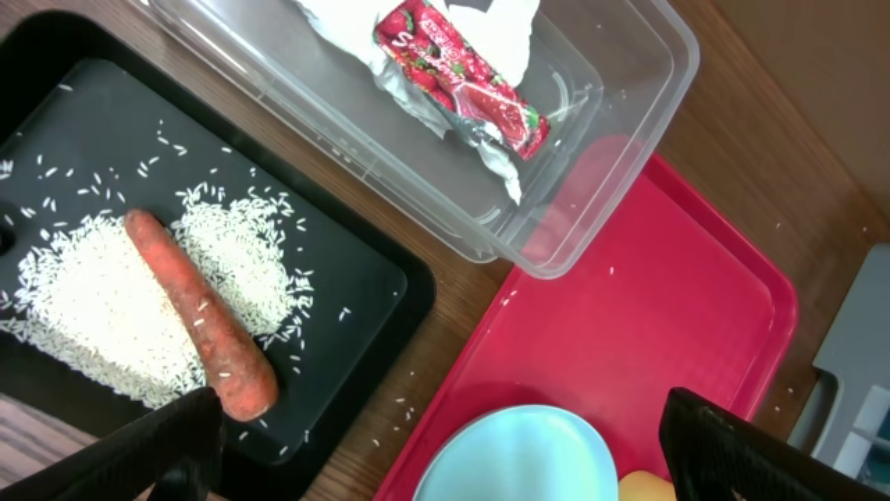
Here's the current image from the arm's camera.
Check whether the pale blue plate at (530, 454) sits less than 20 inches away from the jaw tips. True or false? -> true
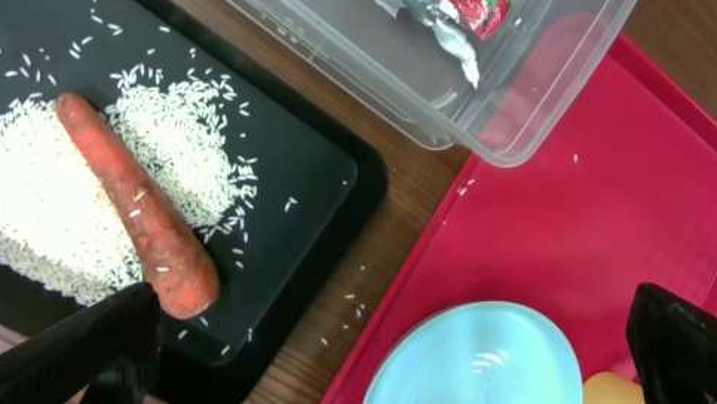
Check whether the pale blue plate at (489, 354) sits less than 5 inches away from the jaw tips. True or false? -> false
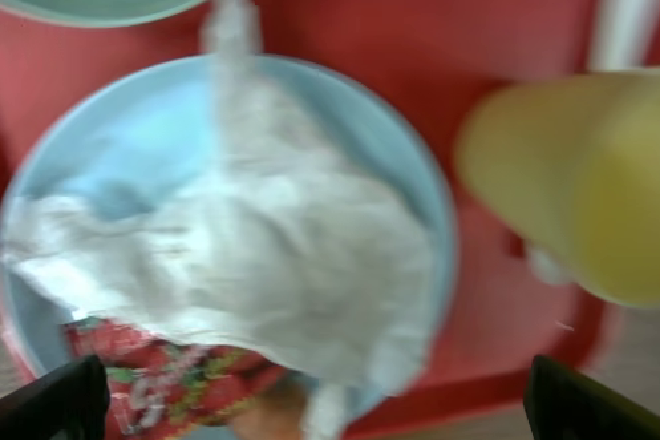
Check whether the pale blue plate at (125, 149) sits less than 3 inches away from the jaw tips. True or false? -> false
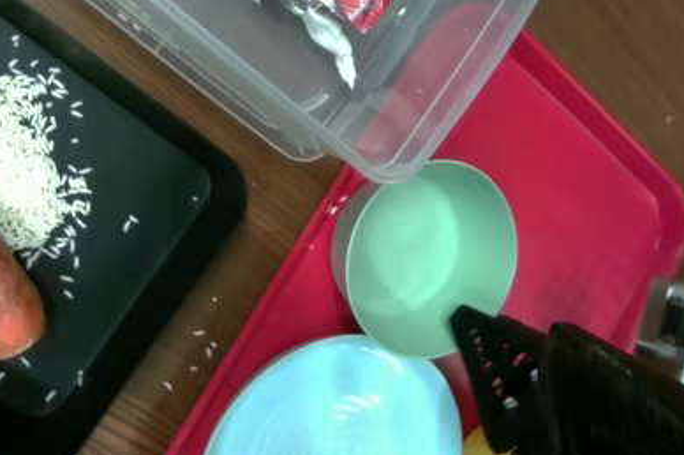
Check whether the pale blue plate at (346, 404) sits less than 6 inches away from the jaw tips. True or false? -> false
